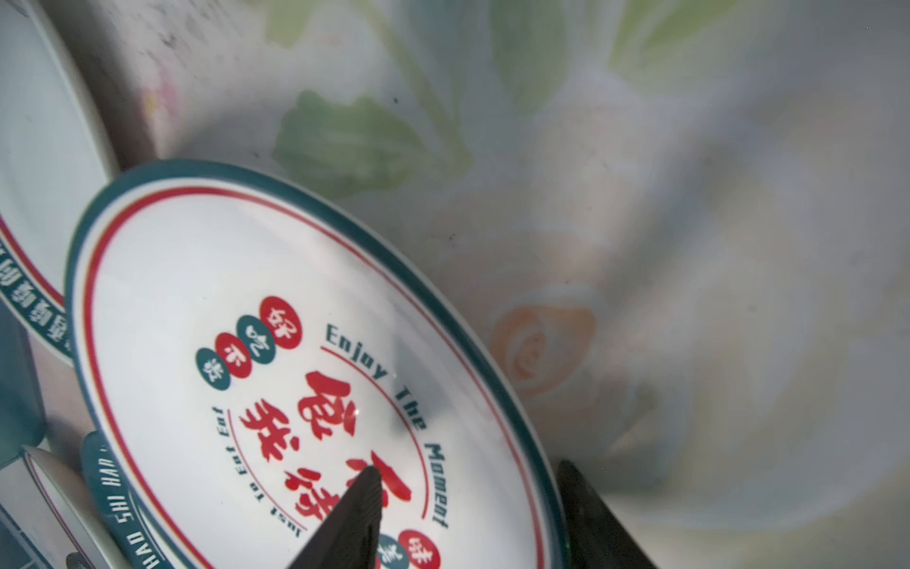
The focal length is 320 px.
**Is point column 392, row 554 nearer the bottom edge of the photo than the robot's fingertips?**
yes

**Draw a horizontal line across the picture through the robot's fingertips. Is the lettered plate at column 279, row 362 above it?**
yes

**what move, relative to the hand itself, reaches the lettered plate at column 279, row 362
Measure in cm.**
left 6.4 / up 1.6 / forward 2.9

